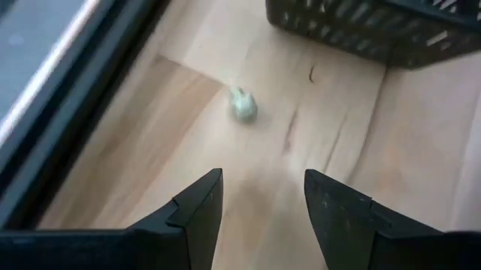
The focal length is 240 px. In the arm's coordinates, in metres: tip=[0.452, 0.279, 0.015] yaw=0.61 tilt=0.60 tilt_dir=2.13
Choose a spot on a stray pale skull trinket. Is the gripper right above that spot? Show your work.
Stray pale skull trinket: pixel (243, 104)
Going straight down, the gripper lands at: (262, 181)
Gap right in the image ≈ -0.010 m
Gap up in the image ≈ 0.038 m
Image right, in the arm's axes = (cos(yaw), sin(yaw)) = (cos(0.61), sin(0.61)) = (0.820, 0.573)
Image up, in the arm's axes = (-sin(yaw), cos(yaw)) = (-0.573, 0.820)
Move = gap right × image right + gap up × image up = -0.010 × (0.820, 0.573) + 0.038 × (-0.573, 0.820) = (-0.030, 0.025) m
Target = tip + move = (0.452, 0.279) + (-0.030, 0.025) = (0.422, 0.304) m
Length of the move = √((-0.030)² + 0.025²) = 0.039 m
Lined up (within 0.02 m)? 0.039 ≥ 0.02, so no
